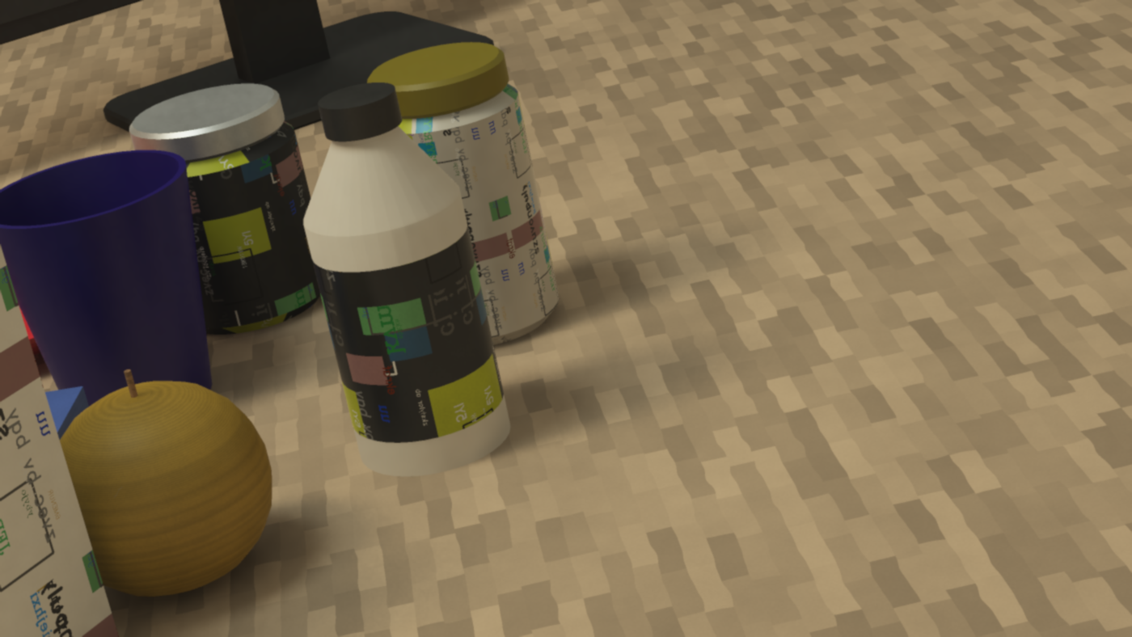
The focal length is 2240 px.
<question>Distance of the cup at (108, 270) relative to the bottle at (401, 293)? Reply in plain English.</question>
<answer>About 0.16 meters apart.</answer>
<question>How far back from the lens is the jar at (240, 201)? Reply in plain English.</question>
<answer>I'd say 1.03 meters.</answer>
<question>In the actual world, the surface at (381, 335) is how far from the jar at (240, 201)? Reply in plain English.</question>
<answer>Best guess: 0.20 meters.</answer>
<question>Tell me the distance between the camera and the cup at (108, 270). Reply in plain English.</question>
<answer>Close to 0.94 meters.</answer>
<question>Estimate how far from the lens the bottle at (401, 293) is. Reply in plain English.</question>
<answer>0.85 meters.</answer>
